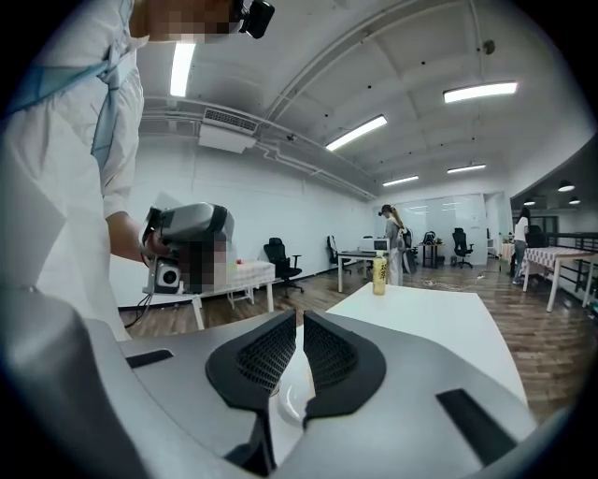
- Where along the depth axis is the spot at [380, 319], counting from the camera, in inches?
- Looks like 15.5 in.
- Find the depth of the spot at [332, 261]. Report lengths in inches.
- Approximately 153.7 in.
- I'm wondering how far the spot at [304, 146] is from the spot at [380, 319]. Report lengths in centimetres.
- I get 348.3 cm.
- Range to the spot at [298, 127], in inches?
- The depth is 100.3 in.
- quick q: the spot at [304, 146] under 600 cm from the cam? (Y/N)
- Y
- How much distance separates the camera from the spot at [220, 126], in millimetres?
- Its depth is about 1611 mm.
